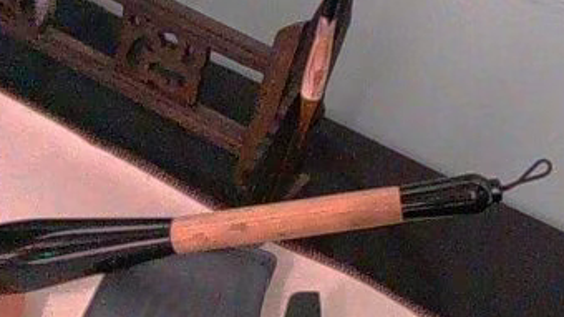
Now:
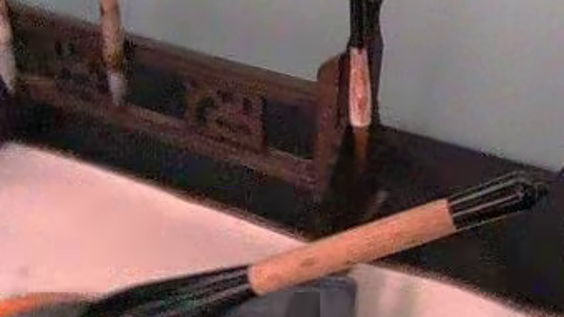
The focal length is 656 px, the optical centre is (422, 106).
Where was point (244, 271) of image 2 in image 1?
[165, 224]
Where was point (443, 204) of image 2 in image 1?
[392, 193]
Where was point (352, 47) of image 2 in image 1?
[321, 16]
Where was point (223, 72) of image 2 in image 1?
[170, 13]
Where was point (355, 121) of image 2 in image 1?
[306, 94]
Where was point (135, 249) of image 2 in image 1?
[24, 184]
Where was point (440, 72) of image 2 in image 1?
[380, 67]
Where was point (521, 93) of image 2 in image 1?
[456, 105]
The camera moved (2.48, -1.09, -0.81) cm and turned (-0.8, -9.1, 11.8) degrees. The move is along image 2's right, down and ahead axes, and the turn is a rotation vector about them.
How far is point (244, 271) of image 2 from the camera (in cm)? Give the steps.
Same point in image 1: (165, 224)
Lens distortion: small
Without the rotation = (165, 224) rotated by (0.8, 9.1, -11.8) degrees = (306, 247)
Parallax in x = 306 - 244 = 62 px
Pixels from centre = 306 - 422 = -116 px
Depth = (focal length × move right - pixels from centre × move ahead) / parallax = (656 × 2.48 - (-116) × (-0.81)) / 62 = (1626.88 - 93.96) / 62 = 1532.92 / 62 = 24.7 cm
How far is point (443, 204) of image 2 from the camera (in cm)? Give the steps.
Same point in image 1: (392, 193)
Lens distortion: small
Without the rotation = (392, 193) rotated by (0.8, 9.1, -11.8) degrees = (513, 178)
Parallax in x = 513 - 443 = 70 px
Pixels from centre = 513 - 422 = 91 px
Depth = (focal length × move right - pixels from centre × move ahead) / parallax = (656 × 2.48 - 91 × (-0.81)) / 70 = (1626.88 - (-73.71)) / 70 = 1700.59 / 70 = 24.3 cm
